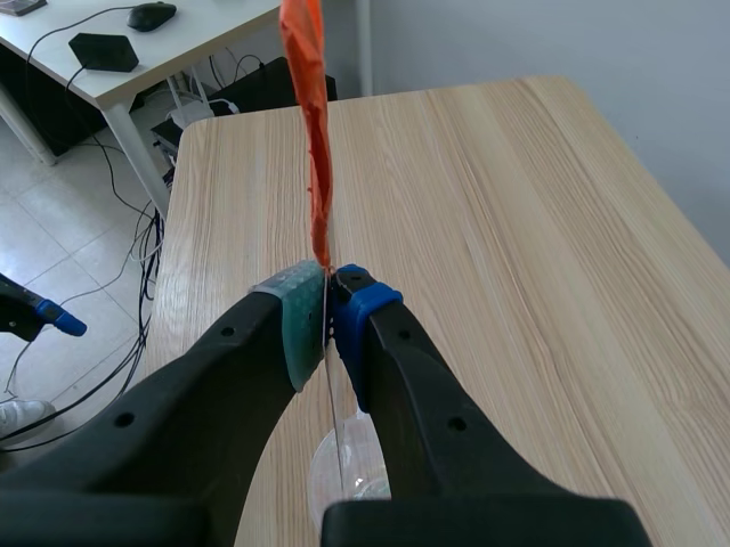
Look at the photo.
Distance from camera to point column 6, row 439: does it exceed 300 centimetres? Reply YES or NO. NO
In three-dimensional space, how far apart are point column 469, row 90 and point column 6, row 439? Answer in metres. Just about 1.326 metres.
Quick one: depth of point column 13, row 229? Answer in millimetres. Around 1557 millimetres.
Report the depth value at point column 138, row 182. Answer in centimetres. About 166.7 centimetres from the camera.
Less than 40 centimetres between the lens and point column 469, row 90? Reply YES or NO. NO
